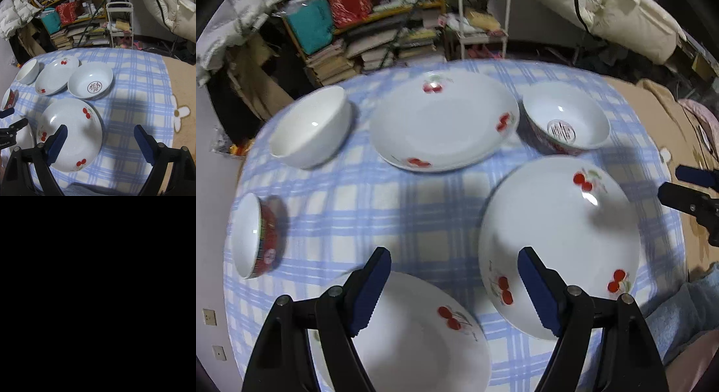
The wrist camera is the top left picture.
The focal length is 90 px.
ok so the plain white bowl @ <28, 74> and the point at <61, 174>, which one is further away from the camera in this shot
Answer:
The plain white bowl @ <28, 74> is farther.
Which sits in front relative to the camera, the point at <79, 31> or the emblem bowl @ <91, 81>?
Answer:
That would be the emblem bowl @ <91, 81>.
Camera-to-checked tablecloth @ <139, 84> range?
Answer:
About 23.2 cm.
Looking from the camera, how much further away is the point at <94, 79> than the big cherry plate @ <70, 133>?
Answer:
About 4.9 cm.
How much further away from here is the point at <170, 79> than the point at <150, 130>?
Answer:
4.0 cm.
